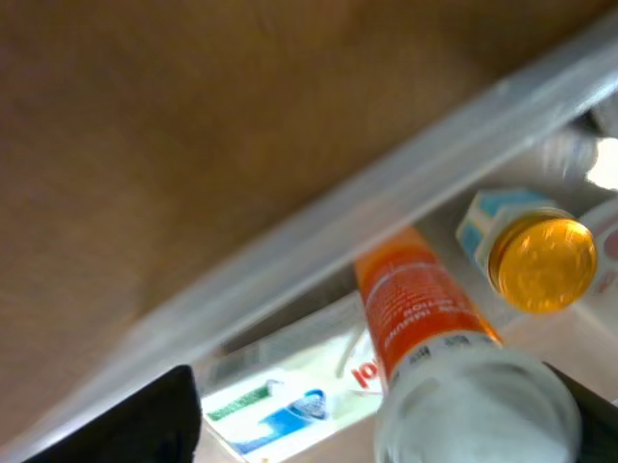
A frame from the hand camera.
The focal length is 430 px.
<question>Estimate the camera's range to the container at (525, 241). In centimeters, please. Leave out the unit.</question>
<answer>15.2</answer>
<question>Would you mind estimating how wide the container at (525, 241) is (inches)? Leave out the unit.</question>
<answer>1.5</answer>
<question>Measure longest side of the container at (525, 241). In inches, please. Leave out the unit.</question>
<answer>2.3</answer>
